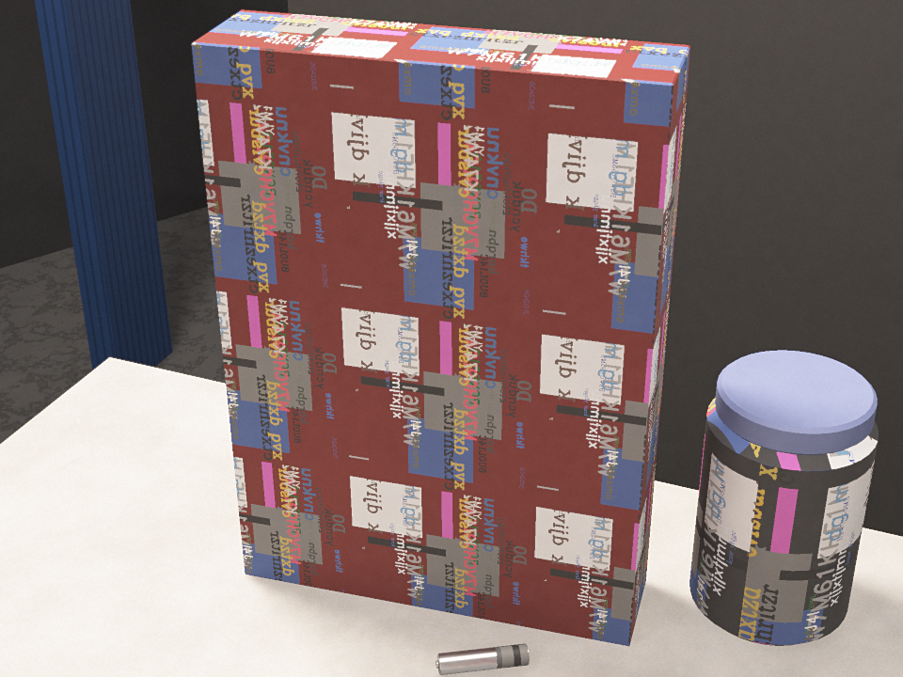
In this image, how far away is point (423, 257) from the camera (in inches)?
23.77

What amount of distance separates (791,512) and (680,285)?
18.05 inches

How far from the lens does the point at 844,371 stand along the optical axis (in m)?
0.657

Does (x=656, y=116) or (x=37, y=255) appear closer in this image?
(x=656, y=116)

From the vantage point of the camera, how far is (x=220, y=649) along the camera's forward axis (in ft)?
2.226

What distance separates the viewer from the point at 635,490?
632 millimetres

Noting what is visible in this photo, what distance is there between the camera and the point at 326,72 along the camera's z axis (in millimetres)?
574

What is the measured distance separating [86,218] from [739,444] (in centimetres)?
170.5

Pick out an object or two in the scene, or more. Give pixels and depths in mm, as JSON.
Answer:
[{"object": "box", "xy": [444, 307], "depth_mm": 613}]

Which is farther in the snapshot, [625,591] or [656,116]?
[625,591]

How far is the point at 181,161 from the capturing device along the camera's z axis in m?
2.924

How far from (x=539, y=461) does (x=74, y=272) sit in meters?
2.249

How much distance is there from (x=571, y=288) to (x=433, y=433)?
0.354ft

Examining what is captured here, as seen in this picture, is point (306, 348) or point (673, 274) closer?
point (306, 348)

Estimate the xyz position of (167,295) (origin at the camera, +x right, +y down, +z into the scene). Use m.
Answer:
(-0.551, -0.083, 2.642)

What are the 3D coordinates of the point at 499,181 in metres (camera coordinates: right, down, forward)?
(0.020, -0.066, 0.576)

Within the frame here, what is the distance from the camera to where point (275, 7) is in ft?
9.606

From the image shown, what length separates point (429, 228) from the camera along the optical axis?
59.6 cm
